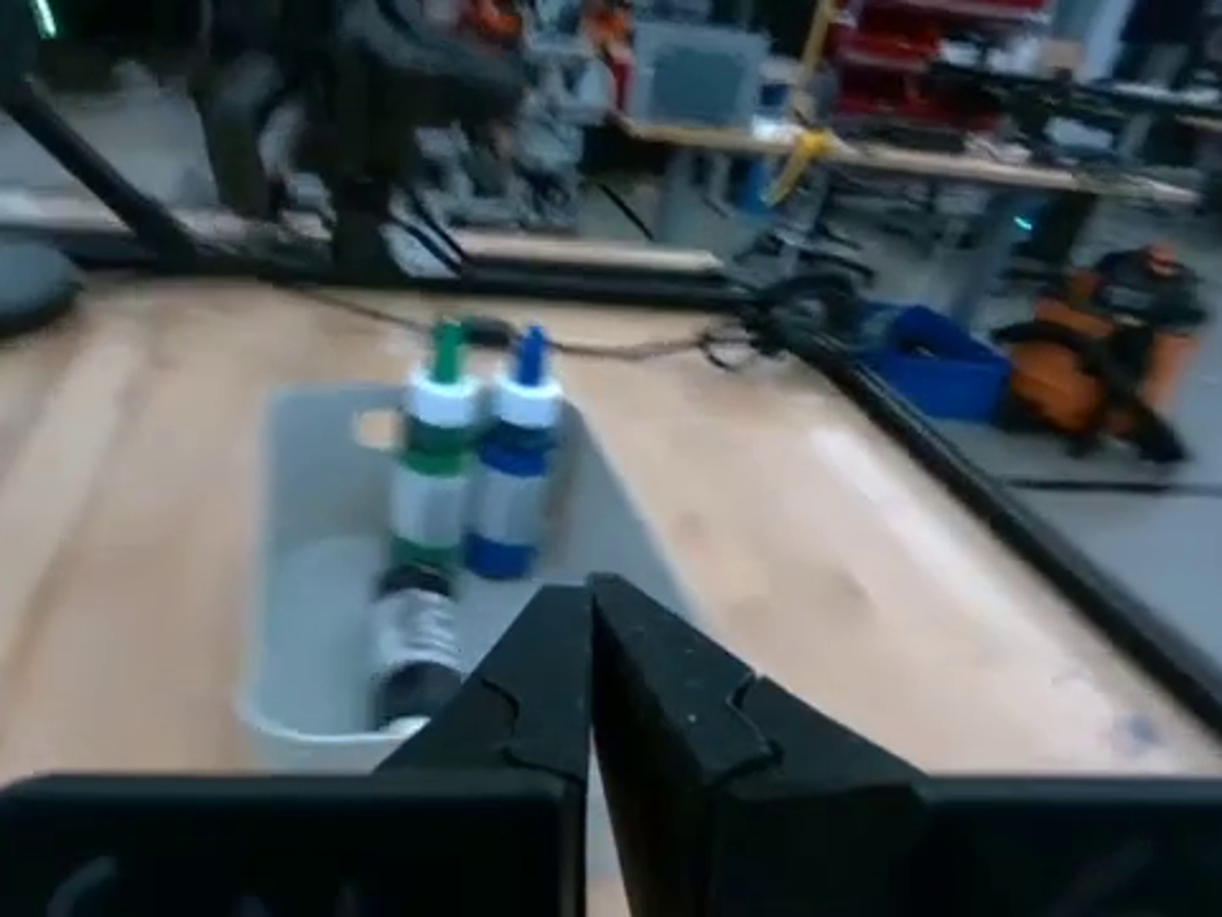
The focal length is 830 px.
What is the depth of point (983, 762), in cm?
32.9
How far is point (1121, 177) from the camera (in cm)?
242.6
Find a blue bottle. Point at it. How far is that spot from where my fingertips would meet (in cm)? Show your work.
Where the fingertips would meet: at (586, 604), depth: about 10.9 cm
Blue bottle: at (528, 393), depth: about 33.3 cm
Ahead = object depth - fingertip depth = 33.3 - 10.9 = 22.4 cm
Right of the fingertips: about -0.2 cm
Down from the fingertips: about -4.7 cm
Total distance = sqrt(ahead^2 + right^2 + down^2) = sqrt(22.4^2 + (-0.2)^2 + (-4.7)^2) = 22.9 cm
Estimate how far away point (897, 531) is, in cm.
46.6
